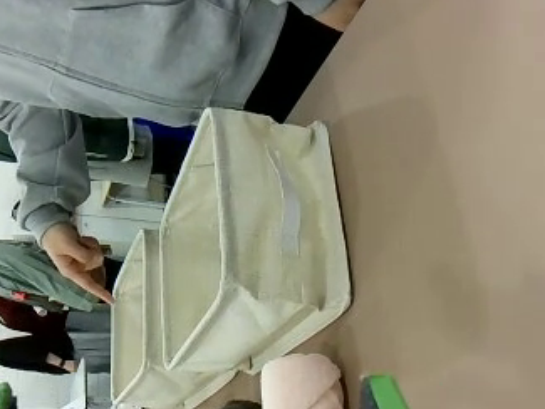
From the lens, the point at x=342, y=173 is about 62.0 cm away.
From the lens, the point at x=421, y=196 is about 49.4 cm away.
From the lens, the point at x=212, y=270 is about 82.5 cm away.
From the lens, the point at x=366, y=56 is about 59.7 cm away.
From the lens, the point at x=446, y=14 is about 47.9 cm away.
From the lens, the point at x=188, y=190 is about 77.3 cm away.
